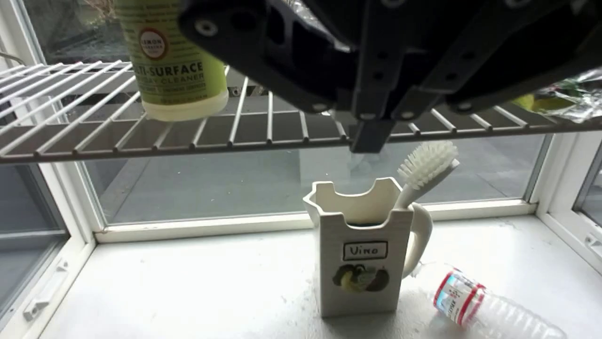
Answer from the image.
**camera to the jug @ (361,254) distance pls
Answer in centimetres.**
It's about 49.8 centimetres away.

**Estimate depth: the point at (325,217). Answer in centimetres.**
Around 46.5 centimetres.

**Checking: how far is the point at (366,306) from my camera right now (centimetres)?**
That's 55.7 centimetres.

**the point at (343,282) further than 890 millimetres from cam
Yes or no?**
No.

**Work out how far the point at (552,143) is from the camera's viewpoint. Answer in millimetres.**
716 millimetres from the camera.

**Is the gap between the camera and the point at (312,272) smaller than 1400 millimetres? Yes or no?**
Yes.

